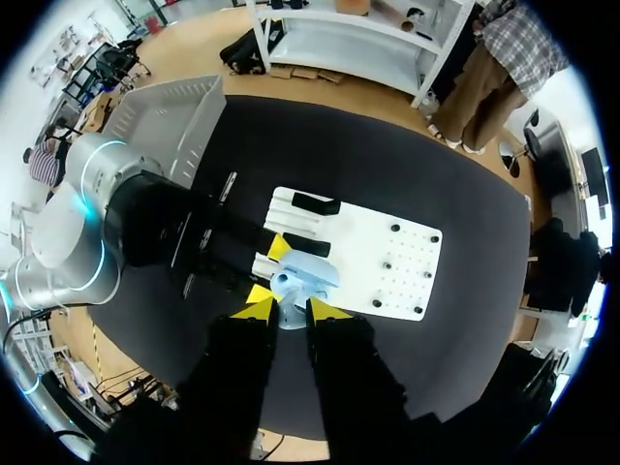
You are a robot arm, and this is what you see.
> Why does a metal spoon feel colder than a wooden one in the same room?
Metal conducts heat away from your hand faster than wood does.
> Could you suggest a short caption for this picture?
Robot grippers meeting over a workshop table
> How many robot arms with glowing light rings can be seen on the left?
Just one
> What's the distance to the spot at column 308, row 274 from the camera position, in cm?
About 14.6 centimetres.
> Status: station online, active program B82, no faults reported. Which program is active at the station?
The active program is B82.
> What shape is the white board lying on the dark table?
It is a flat rectangle with rounded corners.
